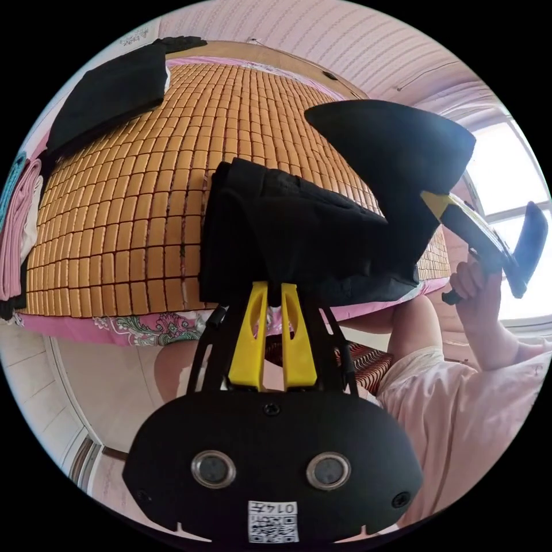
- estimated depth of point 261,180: 0.177m.
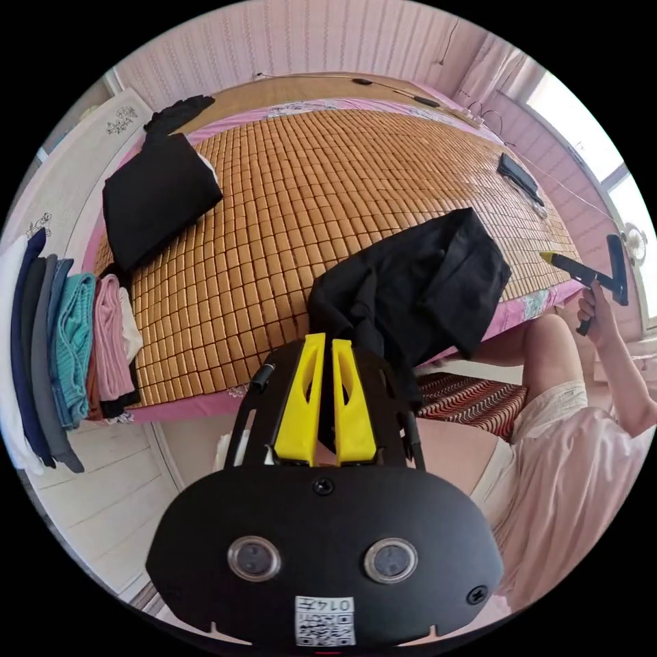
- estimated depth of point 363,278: 0.296m.
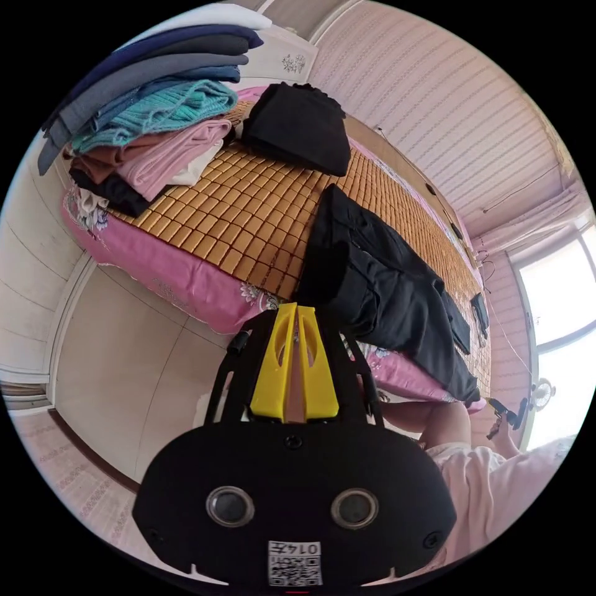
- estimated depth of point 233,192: 0.278m.
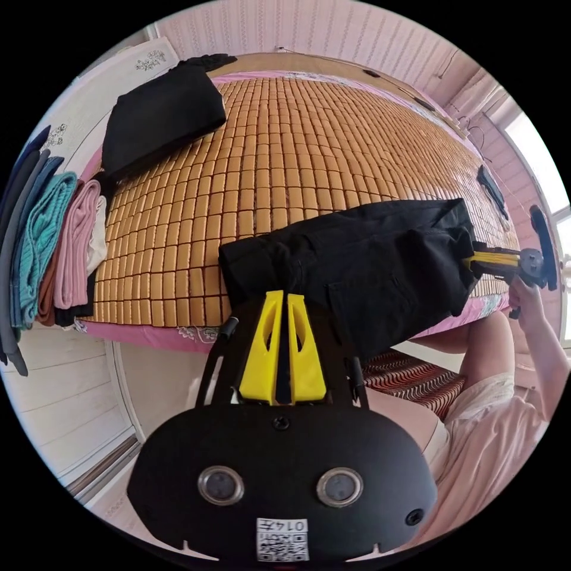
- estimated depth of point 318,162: 0.239m.
